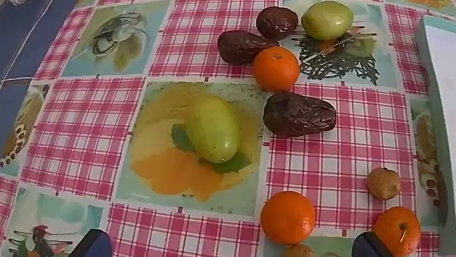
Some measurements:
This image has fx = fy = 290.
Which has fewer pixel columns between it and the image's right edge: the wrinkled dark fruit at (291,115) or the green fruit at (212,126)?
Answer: the wrinkled dark fruit
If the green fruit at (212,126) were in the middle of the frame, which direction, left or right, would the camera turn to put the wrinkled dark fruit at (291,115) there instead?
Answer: right
